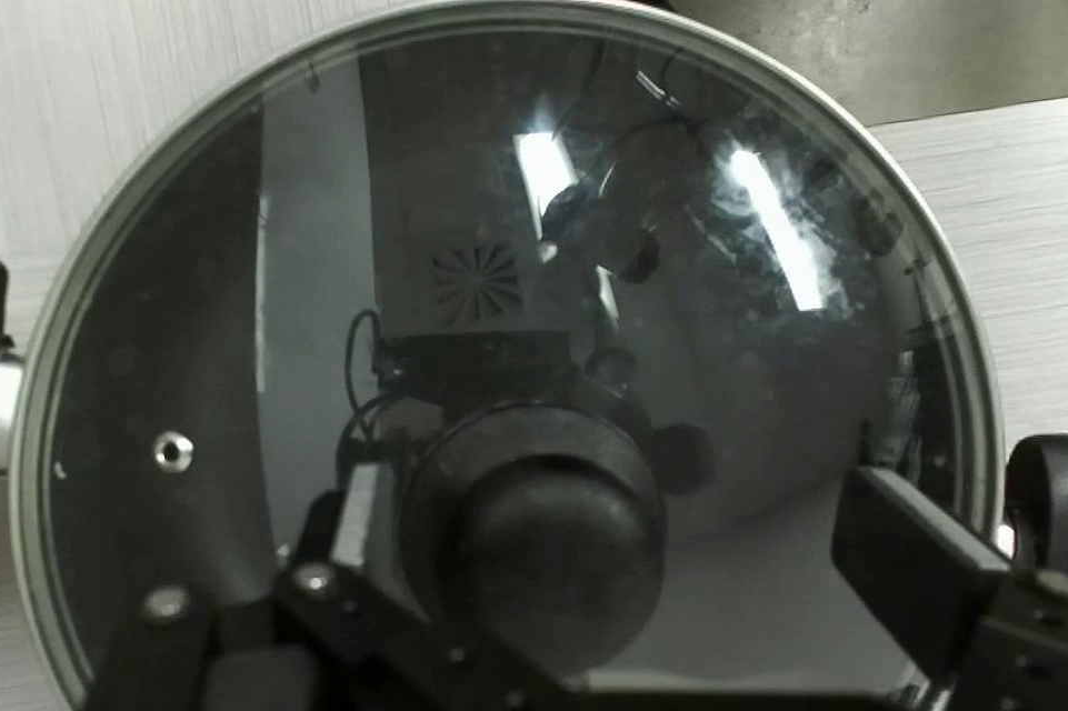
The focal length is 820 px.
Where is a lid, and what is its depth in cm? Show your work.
Position in the image: (522, 234)
Endpoints: (34, 354), (981, 341)
Apparent size = √((981 − 34)² + (354 − 341)²) = 947 px
Physical size ≈ 22.7 cm
Depth = focal length × physical size ÷ apparent size = 820 × 22.7 ÷ 947 = 19.7 cm
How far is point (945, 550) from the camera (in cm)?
12.8
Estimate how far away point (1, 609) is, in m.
0.321
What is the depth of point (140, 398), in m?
0.194
